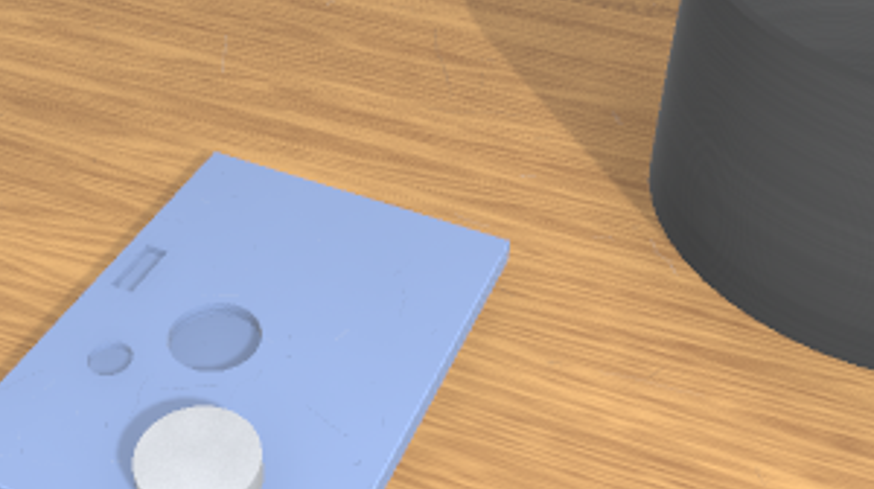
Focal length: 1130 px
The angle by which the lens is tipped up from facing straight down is 48°.
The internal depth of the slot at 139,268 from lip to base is 0.3 centimeters.
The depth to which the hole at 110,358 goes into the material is 0.3 centimeters.
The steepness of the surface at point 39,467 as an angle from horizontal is 0°.
